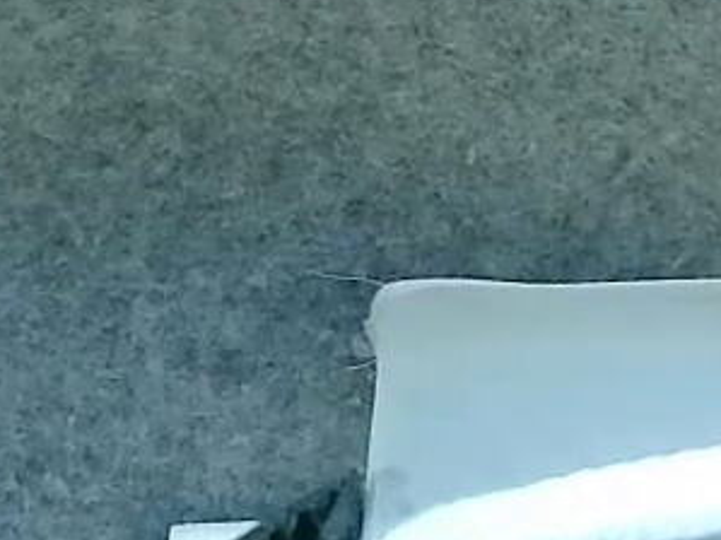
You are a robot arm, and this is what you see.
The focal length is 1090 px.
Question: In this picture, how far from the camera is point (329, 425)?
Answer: 10.5 inches

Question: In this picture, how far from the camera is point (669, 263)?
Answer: 11.6 inches

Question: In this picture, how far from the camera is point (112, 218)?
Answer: 11.0 inches

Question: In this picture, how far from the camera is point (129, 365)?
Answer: 10.5 inches

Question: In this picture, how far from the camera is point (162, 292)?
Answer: 10.8 inches

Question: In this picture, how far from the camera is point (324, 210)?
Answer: 11.3 inches

